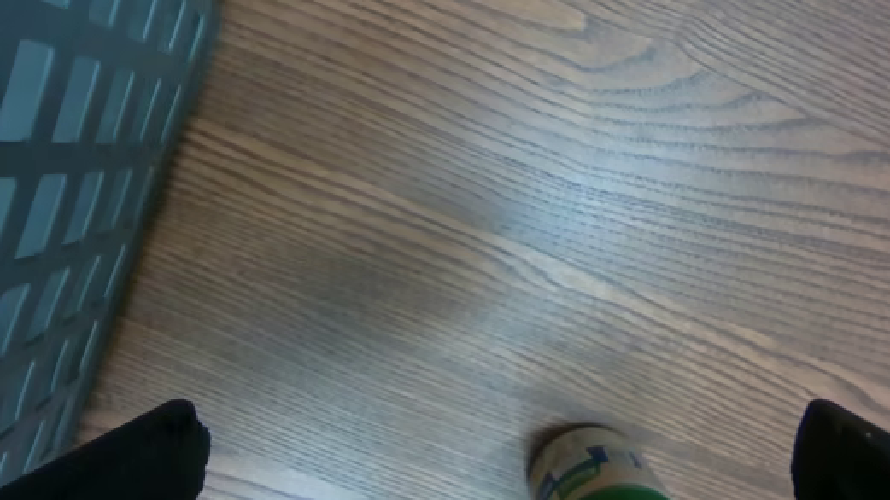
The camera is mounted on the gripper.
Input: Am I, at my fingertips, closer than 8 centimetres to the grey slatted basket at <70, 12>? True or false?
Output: false
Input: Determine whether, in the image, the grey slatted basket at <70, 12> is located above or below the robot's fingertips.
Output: above
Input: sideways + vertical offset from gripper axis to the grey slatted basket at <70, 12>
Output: left by 10.7 centimetres; up by 6.2 centimetres
